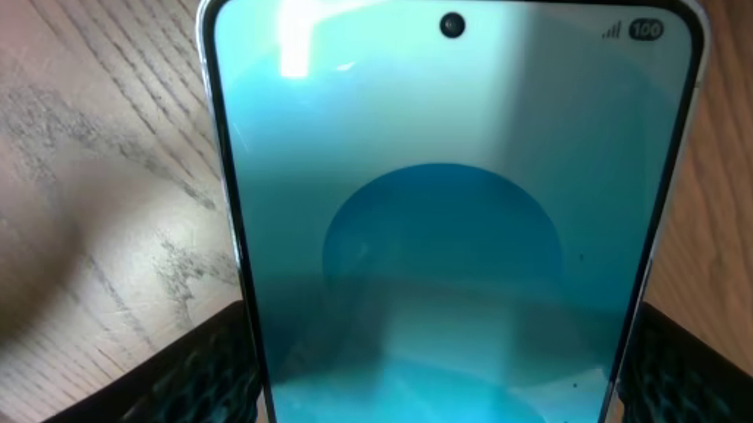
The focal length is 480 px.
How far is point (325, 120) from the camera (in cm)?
7.1
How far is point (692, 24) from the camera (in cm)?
6.4
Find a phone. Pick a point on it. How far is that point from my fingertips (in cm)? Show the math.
Where the fingertips would meet: at (429, 333), depth ≈ 9.5 cm
Phone: at (451, 114), depth ≈ 7.0 cm
Ahead = object depth - fingertip depth = 7.0 - 9.5 = -2.5 cm
Right of the fingertips ≈ 0.4 cm
Down from the fingertips ≈ -4.1 cm
Distance = √(ahead² + right² + down²) = √((-2.5)² + 0.4² + (-4.1)²) = 4.8 cm
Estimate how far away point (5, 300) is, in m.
0.221
